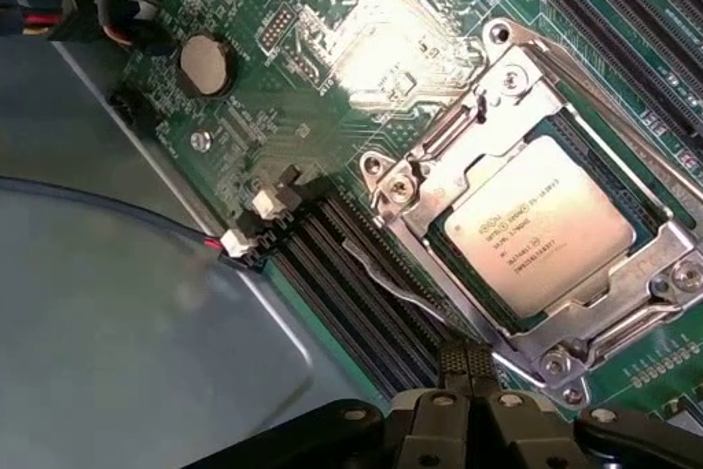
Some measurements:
Q: If I crop a thin strip at a time from the left side, which of the socket or the cpu stays in the picture longer?
(a) the socket (b) the cpu
A: b
Q: For someone standing in front of the camera and facing it, is the cpu to their right or left?
(a) right (b) left
A: b
Q: Suppose the socket leans over sideways onto the round coin battery @ (x=205, y=65). Which side of the socket should be propped, left or right, camera's view?
(a) right (b) left
A: b
Q: If a hook dragged the round coin battery @ (x=205, y=65) horizontally until it reached the nearer side edge of the picture, would it move left or right?
(a) left (b) right
A: a
